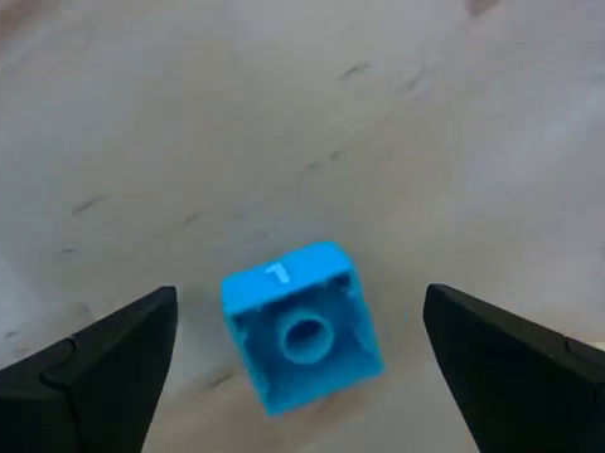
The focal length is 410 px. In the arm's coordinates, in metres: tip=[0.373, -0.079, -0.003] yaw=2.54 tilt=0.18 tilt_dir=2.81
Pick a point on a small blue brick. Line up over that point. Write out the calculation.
Small blue brick: pixel (301, 330)
Going straight down, the gripper lands at: (304, 301)
Offset right in the image ≈ -0.003 m
Offset up in the image ≈ -0.003 m
Image right, in the arm's axes = (cos(yaw), sin(yaw)) = (cos(2.54), sin(2.54)) = (-0.824, 0.566)
Image up, in the arm's axes = (-sin(yaw), cos(yaw)) = (-0.566, -0.824)
Move = offset right * image right + offset up * image up = -0.003 * (-0.824, 0.566) + (-0.003) * (-0.566, -0.824) = (0.004, 0.001) m
Goal = tip + move = (0.373, -0.079) + (0.004, 0.001) = (0.377, -0.078) m
Distance to move = sqrt(0.004^2 + 0.001^2) = 0.004 m
Lined up to begin with (within 0.02 m)? 0.004 < 0.02, so yes
